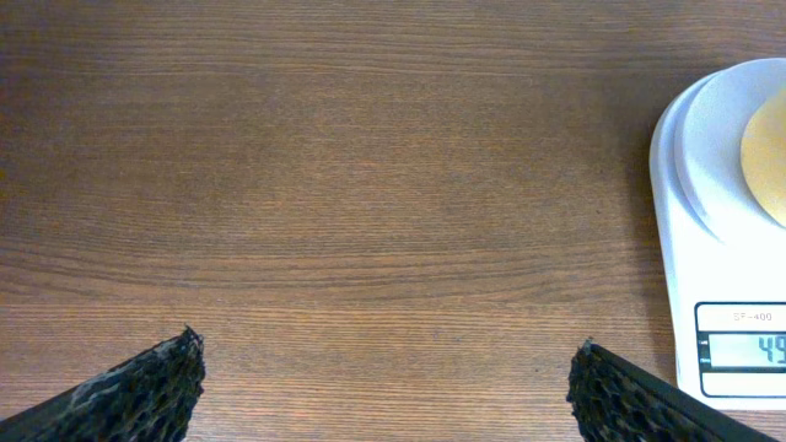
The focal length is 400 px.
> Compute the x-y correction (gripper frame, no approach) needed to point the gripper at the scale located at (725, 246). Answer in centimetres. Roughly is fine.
21 cm right, 5 cm down
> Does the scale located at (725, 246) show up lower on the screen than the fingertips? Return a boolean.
false
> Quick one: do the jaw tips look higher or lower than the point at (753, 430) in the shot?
higher
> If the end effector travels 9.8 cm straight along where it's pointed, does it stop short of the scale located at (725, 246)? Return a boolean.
true
